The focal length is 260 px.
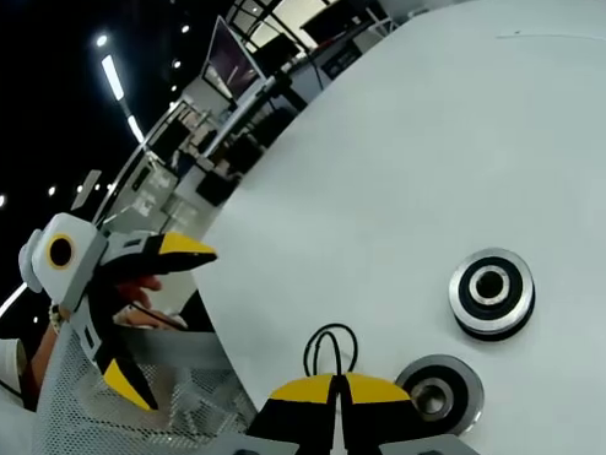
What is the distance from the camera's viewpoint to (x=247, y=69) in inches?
23.08

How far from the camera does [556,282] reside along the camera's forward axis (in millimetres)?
77

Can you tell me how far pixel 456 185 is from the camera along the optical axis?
0.16 metres

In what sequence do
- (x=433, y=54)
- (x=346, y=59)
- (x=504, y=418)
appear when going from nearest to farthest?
(x=504, y=418), (x=433, y=54), (x=346, y=59)

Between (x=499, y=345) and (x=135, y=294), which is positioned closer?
(x=499, y=345)

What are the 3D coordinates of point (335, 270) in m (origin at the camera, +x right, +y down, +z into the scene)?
(0.025, 0.033, 0.195)

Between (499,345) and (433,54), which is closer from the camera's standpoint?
(499,345)

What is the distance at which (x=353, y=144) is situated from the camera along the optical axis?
0.990ft

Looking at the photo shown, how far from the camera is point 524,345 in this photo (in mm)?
75

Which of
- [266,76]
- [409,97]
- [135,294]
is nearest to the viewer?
[135,294]

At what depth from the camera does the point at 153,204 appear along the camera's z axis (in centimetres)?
454.2

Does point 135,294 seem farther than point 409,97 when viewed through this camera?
No

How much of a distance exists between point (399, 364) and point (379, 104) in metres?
0.33

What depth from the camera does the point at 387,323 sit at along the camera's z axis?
0.451ft

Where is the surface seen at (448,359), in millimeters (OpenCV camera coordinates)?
(60, 56, 87)

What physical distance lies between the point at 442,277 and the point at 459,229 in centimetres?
3.4

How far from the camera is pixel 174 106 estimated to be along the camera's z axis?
14.386 ft

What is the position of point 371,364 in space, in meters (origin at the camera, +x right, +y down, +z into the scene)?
(0.037, 0.078, 0.128)

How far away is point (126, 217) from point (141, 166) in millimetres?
1046

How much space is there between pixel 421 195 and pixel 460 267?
0.08 metres

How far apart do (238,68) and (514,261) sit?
0.76m

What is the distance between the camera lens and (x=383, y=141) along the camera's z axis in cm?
26.1

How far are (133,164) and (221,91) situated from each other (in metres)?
2.29
